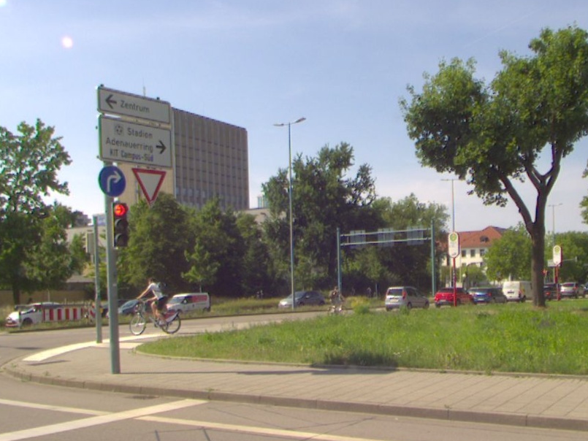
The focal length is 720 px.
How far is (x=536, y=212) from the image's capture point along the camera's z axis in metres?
27.8

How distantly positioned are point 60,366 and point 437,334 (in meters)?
8.18

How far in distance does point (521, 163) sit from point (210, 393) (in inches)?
788

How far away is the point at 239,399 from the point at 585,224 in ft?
199

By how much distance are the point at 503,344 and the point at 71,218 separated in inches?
1936

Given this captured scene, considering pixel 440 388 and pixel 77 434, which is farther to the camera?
pixel 440 388

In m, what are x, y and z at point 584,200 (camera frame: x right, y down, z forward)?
(26.48, -1.76, 64.57)

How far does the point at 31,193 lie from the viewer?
59.4 metres

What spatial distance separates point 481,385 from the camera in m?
10.6

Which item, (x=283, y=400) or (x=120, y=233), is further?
(x=120, y=233)

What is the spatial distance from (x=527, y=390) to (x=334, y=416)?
2.90 metres

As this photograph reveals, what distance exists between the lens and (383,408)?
9312mm

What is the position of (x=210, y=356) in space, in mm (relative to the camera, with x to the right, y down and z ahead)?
(-1761, 2784, 15126)

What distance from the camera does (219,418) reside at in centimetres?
931

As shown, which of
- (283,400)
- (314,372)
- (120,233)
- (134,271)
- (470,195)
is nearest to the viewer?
(283,400)

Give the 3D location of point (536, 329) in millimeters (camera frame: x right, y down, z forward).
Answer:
(5891, 2541, 16959)

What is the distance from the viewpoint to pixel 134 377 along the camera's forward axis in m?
13.1

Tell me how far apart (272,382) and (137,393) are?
7.37 ft

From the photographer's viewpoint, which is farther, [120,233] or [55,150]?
[120,233]

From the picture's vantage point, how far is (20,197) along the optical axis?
60.7 metres

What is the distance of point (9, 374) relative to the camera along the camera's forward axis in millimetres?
15400

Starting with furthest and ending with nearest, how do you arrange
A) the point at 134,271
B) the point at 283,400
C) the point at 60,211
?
the point at 134,271
the point at 60,211
the point at 283,400

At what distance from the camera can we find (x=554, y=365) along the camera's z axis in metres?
11.3
